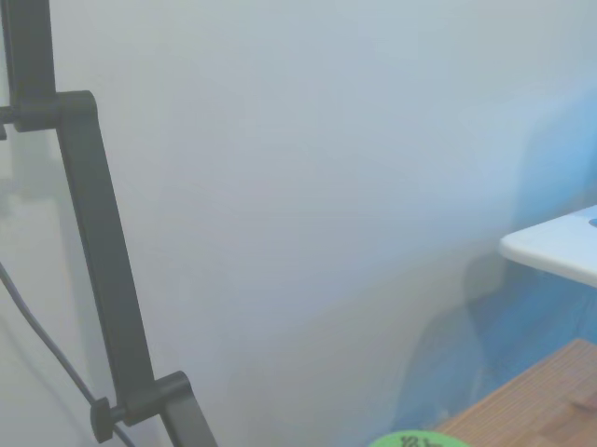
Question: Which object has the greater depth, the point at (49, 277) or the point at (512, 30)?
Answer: The point at (512, 30) is further away.

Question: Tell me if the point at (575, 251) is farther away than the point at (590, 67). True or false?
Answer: false

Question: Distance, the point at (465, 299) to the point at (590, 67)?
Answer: I'd say 0.385 m.

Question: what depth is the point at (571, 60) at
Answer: Estimated at 0.799 m.

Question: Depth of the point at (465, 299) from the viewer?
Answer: 0.805 m.

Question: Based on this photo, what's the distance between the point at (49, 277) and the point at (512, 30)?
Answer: approx 0.586 m

